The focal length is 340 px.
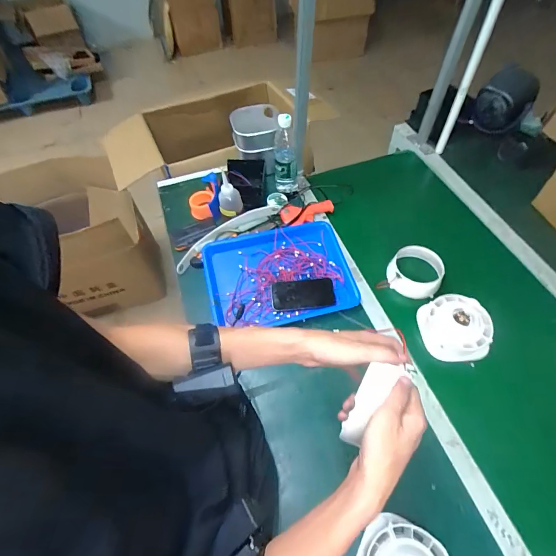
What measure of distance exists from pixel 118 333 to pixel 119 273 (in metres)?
1.060

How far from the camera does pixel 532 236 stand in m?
0.950

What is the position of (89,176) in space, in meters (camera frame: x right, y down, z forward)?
(-0.792, -0.426, 1.419)

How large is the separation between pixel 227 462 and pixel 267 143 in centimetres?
79.7

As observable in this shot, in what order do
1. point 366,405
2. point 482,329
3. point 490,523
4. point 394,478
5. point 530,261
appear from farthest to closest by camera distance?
point 530,261 > point 482,329 > point 490,523 > point 366,405 > point 394,478

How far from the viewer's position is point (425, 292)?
781mm

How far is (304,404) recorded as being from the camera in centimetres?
67.3

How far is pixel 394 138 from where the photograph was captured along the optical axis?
3.813 ft

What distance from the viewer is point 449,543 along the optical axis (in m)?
0.555

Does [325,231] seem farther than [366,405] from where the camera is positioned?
Yes

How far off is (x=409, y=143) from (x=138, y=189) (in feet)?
4.077

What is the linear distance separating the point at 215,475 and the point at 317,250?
0.588 meters

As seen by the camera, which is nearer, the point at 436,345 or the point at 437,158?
the point at 436,345

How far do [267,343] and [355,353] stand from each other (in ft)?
0.345

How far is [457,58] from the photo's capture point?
0.972 m

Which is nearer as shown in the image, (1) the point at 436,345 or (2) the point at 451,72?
(1) the point at 436,345

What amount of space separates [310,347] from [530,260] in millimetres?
759

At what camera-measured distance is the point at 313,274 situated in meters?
0.809

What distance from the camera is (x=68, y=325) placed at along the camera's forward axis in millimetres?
292

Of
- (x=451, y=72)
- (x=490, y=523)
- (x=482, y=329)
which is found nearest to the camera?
(x=490, y=523)

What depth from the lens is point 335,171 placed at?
111.2 cm

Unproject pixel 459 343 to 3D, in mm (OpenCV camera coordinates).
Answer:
(368, 132, 684)

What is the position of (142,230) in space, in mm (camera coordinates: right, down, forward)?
(-737, -258, 1842)
